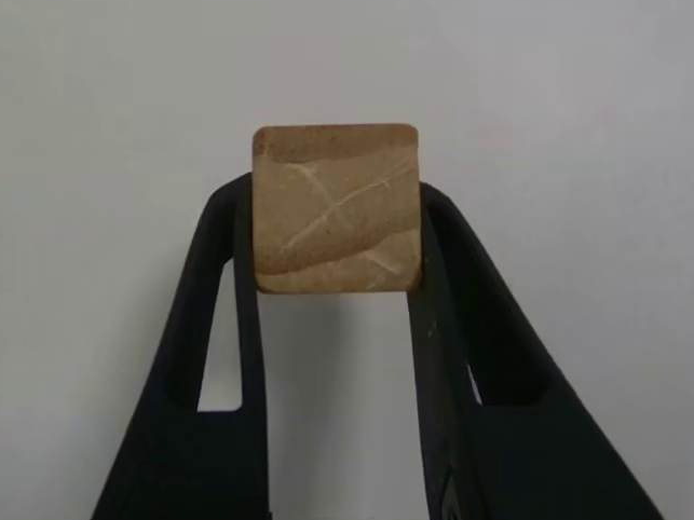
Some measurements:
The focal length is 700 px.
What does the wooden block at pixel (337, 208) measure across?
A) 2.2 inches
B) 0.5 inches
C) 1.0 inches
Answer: C
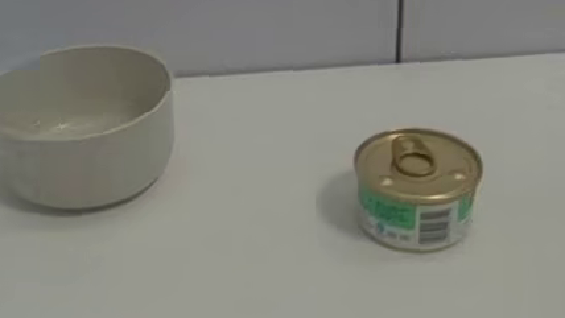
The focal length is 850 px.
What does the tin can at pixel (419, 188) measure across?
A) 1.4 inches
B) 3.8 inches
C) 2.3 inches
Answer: C
